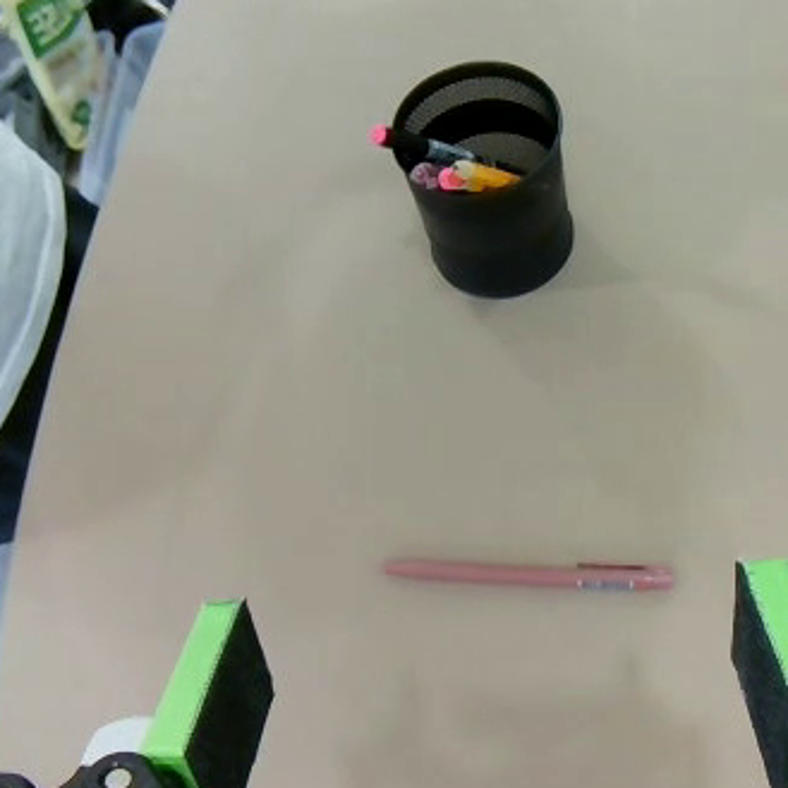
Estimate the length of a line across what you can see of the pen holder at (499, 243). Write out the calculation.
Actual size ~ 12.5 cm
Edges: (463, 64), (520, 292)
Size in the image = sqrt((520 - 463)**2 + (292 - 64)**2) = 235 px
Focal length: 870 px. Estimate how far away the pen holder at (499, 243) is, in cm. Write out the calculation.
Distance = focal length * actual size / size in the image = 870 * 12.5 / 235 = 46.3 cm
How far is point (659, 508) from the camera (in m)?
0.42
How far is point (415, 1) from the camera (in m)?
0.58
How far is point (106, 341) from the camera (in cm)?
50.7
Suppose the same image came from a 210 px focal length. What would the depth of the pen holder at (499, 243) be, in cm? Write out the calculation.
Distance = focal length * actual size / size in the image = 210 * 12.5 / 235 = 11.2 cm
